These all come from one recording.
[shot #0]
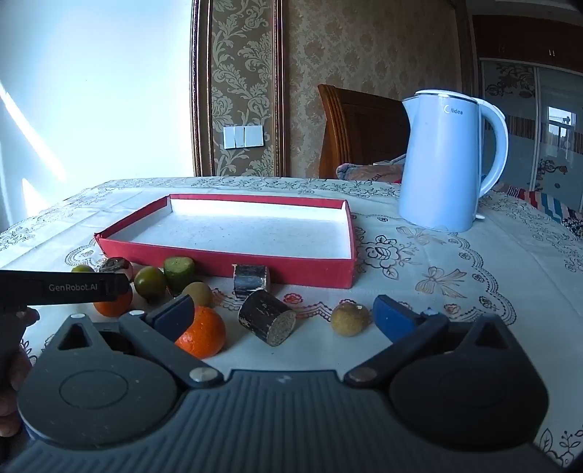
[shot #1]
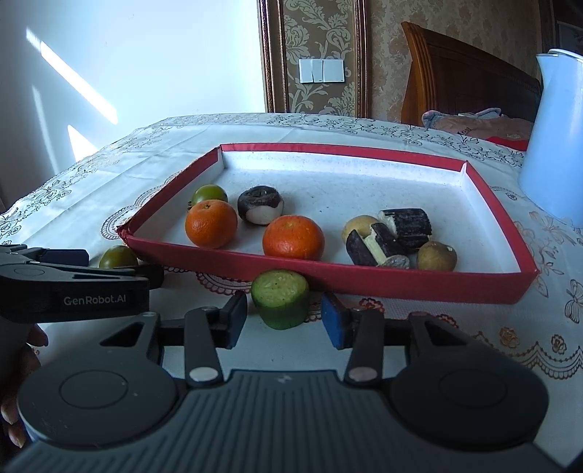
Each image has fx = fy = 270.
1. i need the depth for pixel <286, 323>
Approximately 15.1 centimeters
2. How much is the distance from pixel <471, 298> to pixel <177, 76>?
Approximately 97.7 centimeters
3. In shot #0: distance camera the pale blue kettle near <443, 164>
Approximately 37.3 centimeters
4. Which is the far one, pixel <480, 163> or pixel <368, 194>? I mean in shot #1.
Pixel <480, 163>
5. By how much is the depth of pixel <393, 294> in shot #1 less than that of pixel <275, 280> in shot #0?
10.4 centimeters
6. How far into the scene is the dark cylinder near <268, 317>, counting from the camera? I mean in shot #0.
Approximately 18.8 centimeters
